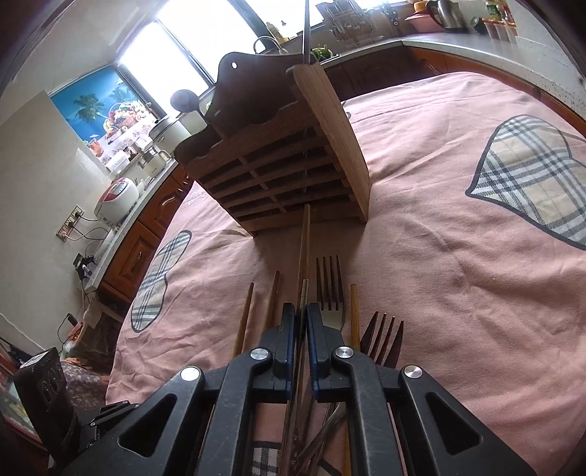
Taking depth into account, the wooden utensil holder at x=289, y=164 and point x=262, y=373 are 14.2 centimetres apart.
Relative to the camera, the wooden utensil holder at x=289, y=164 sits at a depth of 16.3 centimetres.
The depth of point x=227, y=327 is 19.7 centimetres.
Relative to the camera, point x=262, y=373 sits at a depth of 7.5 centimetres.
